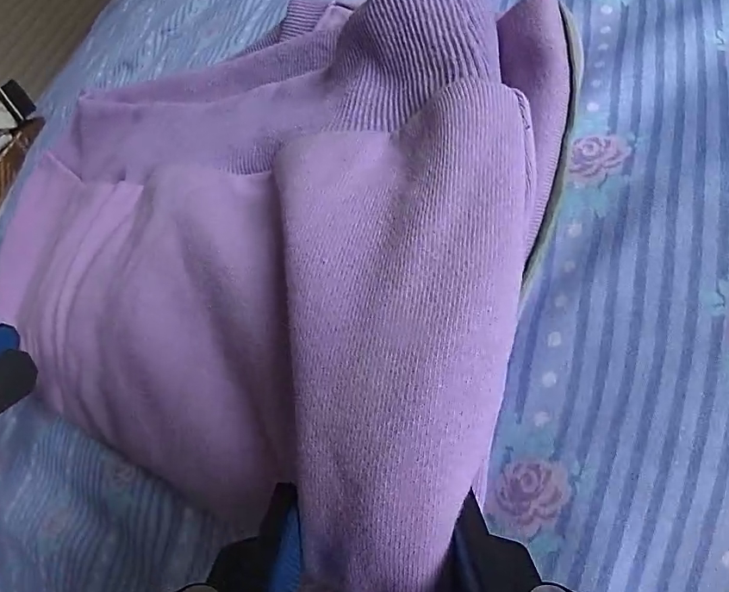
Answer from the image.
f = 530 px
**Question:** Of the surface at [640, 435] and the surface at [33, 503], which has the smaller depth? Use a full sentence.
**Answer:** Measured from the camera, the closer of the surface at [640, 435] and the surface at [33, 503] is the surface at [640, 435].

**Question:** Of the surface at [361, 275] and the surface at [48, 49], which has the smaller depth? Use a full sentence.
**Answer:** Measured from the camera, the closer of the surface at [361, 275] and the surface at [48, 49] is the surface at [361, 275].

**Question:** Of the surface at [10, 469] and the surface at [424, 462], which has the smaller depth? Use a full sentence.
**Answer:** Measured from the camera, the closer of the surface at [10, 469] and the surface at [424, 462] is the surface at [424, 462].

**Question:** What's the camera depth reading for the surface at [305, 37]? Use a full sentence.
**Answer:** The surface at [305, 37] lies at roughly 21.2 cm from the camera.

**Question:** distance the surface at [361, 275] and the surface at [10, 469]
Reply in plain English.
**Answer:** Straight-line distance, the surface at [361, 275] to the surface at [10, 469]: 26.8 cm.

